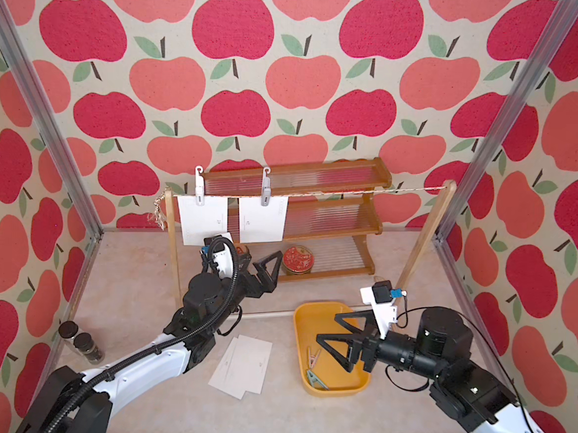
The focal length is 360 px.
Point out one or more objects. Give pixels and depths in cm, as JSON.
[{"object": "teal clothespin", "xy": [312, 378], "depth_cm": 88.7}]
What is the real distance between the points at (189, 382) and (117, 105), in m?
0.738
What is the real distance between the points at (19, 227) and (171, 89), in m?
0.504
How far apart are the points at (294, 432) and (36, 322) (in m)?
0.672
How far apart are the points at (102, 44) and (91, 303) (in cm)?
67.9
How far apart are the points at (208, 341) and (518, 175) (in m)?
0.881
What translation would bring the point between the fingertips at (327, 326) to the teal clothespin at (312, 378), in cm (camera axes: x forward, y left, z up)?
20.2, -0.7, -16.3
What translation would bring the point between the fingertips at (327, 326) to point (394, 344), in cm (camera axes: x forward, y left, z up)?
-8.3, -9.4, -1.4
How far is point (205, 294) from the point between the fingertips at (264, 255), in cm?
21.7
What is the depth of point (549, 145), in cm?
84.8
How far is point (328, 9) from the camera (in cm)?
79.9
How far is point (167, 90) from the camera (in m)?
0.925
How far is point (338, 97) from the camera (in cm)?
94.9
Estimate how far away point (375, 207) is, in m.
1.061
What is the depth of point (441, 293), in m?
1.079
